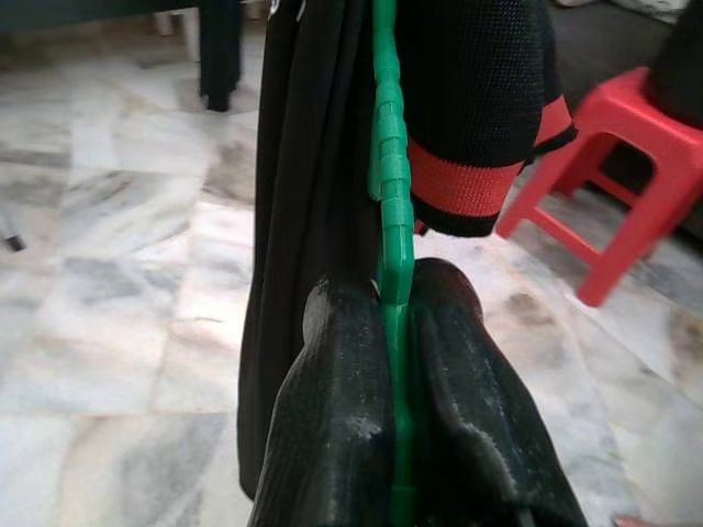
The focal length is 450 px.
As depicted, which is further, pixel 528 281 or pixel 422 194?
pixel 528 281

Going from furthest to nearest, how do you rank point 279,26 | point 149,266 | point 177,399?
point 149,266
point 177,399
point 279,26

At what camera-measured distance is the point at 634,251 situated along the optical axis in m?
1.02

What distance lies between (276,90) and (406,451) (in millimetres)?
94

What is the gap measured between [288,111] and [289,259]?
0.04m

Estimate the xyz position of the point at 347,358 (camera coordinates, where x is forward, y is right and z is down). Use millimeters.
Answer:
(64, -1, 14)

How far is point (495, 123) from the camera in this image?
4.22 inches

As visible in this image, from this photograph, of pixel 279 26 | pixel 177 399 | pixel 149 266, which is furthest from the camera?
pixel 149 266

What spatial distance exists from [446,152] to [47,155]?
1306mm

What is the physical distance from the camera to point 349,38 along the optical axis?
0.11 m

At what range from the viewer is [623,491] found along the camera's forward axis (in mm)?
819

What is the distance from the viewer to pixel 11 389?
0.78 m

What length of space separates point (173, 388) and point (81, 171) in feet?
2.10

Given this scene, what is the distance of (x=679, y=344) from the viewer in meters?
1.06

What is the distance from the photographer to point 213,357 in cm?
86.2

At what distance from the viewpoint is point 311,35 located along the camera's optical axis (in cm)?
10.5

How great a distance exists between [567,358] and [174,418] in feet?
2.72

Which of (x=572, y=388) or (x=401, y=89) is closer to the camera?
(x=401, y=89)

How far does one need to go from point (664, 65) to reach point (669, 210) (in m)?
0.30

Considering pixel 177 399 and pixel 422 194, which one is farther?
pixel 177 399

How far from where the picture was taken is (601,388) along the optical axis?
95.2cm

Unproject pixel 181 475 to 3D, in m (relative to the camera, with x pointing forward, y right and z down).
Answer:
(0.735, -0.293, 0.355)

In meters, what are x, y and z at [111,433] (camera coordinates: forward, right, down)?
(0.757, -0.424, 0.292)
